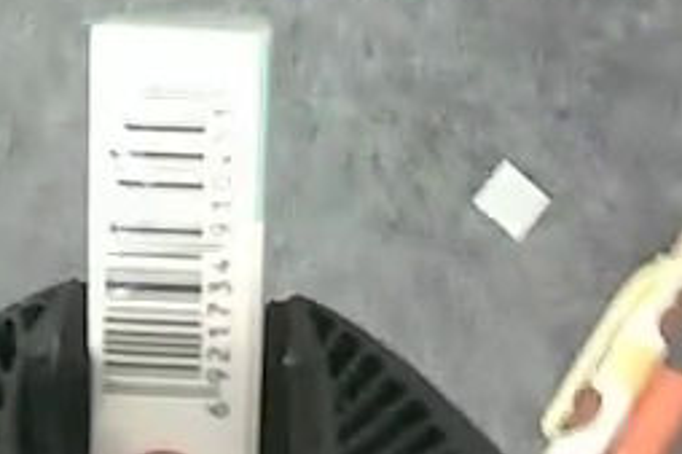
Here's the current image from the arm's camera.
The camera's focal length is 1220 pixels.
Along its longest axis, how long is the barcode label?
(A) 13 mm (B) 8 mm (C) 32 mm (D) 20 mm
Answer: C
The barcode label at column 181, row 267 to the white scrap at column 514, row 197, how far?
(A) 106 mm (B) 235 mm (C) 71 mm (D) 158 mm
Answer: D
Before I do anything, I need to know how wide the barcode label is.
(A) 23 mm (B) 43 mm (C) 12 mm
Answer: C
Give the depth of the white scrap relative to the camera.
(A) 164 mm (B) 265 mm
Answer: B
